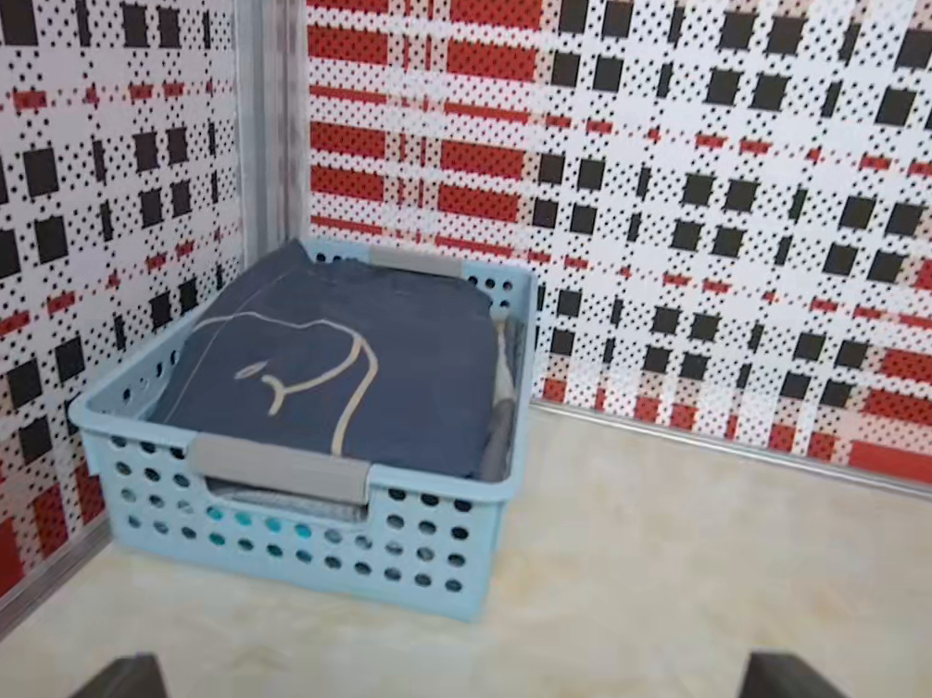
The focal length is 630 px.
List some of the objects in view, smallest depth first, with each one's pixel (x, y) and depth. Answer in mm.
- light blue plastic basket: [421, 541]; 287 mm
- dark blue folded cloth: [352, 359]; 349 mm

